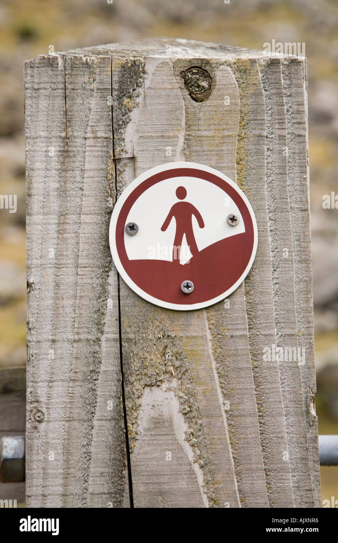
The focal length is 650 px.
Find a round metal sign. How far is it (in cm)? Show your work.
Location: (183, 236)
Edge pixels: (116, 201), (249, 270)
Span in pixels = √((249 - 116)² + (270 - 201)²) = 150 px
Physical span ≈ 7.9 cm
Distance from the camera = focal length × physical span / span in pixels = 650 × 7.9 / 150 = 34.2 cm
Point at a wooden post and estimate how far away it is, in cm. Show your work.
Location: (139, 344)
Edge pixels: (155, 41), (175, 504)
Span in pixels = √((175 - 155)² + (504 - 41)²) = 463 px
Physical span ≈ 24.3 cm
Distance from the camera = focal length × physical span / span in pixels = 650 × 24.3 / 463 = 34.1 cm
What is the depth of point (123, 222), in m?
0.34
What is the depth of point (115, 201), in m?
0.34
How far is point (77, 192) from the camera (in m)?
0.34
